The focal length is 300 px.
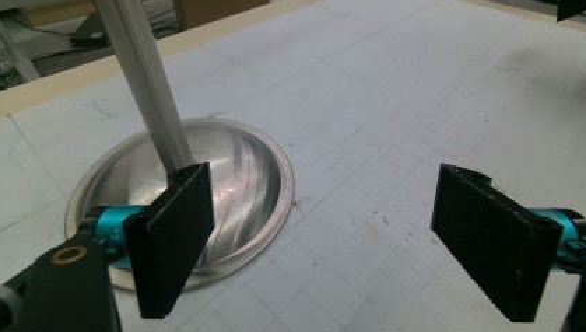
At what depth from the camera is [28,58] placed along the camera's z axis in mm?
1570

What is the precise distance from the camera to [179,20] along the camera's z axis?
177.7 centimetres

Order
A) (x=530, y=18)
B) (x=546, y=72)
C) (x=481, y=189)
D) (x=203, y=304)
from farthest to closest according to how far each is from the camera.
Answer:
(x=530, y=18)
(x=546, y=72)
(x=203, y=304)
(x=481, y=189)

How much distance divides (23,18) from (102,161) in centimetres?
234.1

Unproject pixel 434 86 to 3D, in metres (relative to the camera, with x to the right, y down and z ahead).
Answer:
(0.146, -0.082, 0.312)

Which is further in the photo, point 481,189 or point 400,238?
point 400,238

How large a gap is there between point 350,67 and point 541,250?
29.6cm

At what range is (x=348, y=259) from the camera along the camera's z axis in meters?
0.177

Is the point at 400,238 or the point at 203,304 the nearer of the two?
the point at 203,304

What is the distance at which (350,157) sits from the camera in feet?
0.775

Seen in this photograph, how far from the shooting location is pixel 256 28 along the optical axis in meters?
0.400

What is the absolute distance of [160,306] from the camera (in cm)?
7.0

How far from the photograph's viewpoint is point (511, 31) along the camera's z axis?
0.413 meters

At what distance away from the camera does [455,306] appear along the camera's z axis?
0.160 m

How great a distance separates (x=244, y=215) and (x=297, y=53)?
0.230 m

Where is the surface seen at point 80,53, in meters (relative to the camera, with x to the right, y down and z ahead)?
(-1.139, -0.600, 1.619)

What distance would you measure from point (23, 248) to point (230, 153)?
0.446 ft

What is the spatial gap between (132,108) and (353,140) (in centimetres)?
19.8

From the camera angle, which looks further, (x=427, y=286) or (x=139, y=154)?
(x=139, y=154)

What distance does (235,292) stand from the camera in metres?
0.163

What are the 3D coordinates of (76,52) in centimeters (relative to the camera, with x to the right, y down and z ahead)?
(-117.2, -61.2, 163.2)

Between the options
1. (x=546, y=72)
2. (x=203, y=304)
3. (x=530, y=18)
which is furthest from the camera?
(x=530, y=18)

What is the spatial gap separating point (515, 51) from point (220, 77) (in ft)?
1.172
